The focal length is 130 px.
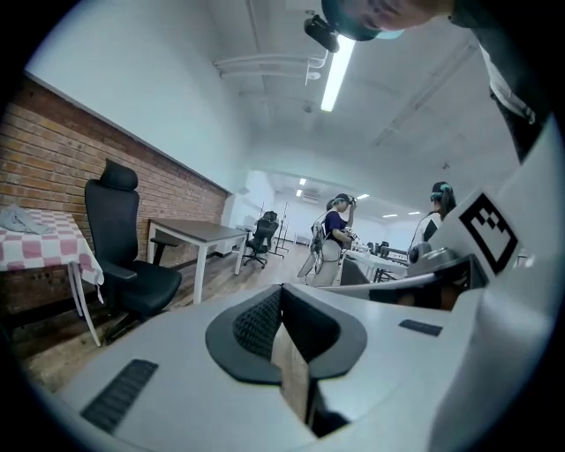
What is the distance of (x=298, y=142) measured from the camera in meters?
2.609

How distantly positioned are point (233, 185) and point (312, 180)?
64.45 inches

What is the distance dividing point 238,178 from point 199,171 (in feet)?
3.718

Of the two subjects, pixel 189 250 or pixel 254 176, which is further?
pixel 254 176

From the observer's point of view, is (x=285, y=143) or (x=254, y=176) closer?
(x=285, y=143)

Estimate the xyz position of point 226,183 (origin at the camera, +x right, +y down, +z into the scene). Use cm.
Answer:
(-95.4, -69.6, 222.7)

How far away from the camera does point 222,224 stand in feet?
8.481

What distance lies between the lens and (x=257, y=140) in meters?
2.666

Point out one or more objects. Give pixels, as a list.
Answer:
- cloth [25, 221]

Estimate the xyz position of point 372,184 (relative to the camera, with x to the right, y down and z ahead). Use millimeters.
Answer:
(2020, -840, 2531)

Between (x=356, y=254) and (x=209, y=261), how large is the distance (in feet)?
9.083

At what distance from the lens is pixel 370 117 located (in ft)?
6.001

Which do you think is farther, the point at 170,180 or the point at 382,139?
the point at 382,139

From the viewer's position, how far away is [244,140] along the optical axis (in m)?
2.414

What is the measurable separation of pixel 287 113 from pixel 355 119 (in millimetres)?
1353

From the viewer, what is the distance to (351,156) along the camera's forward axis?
8.330ft

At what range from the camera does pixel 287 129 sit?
2.623 m

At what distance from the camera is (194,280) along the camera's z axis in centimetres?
147.3
